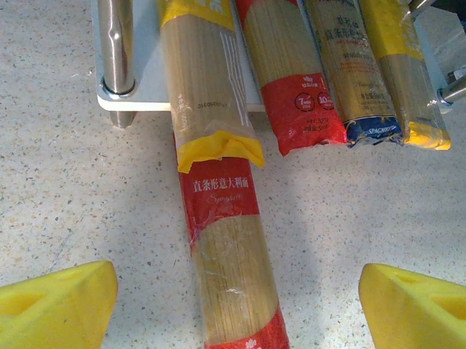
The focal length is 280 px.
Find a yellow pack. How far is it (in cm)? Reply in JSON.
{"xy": [200, 66], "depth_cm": 25.2}
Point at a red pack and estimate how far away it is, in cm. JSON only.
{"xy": [291, 80], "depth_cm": 28.3}
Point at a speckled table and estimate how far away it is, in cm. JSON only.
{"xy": [73, 203], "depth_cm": 27.1}
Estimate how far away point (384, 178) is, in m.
0.419
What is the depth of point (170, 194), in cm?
30.5
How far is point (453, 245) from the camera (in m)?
0.422
